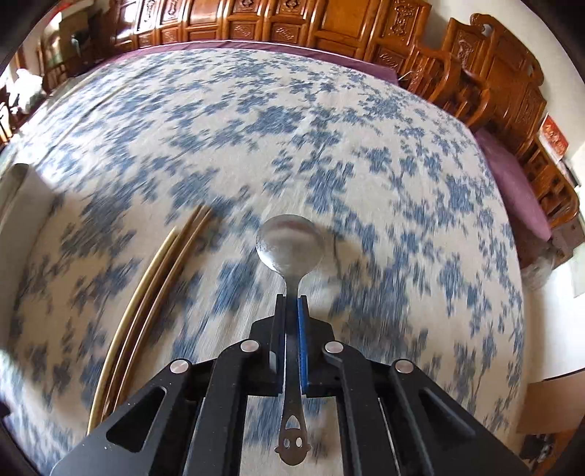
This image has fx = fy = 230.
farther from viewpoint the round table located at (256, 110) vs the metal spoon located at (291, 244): The round table.
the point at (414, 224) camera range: 17.4 cm.
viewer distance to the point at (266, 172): 17.6 cm.
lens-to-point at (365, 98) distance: 27.2 cm.
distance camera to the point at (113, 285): 11.9 cm.
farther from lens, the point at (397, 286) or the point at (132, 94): The point at (132, 94).
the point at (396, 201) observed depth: 18.2 cm.
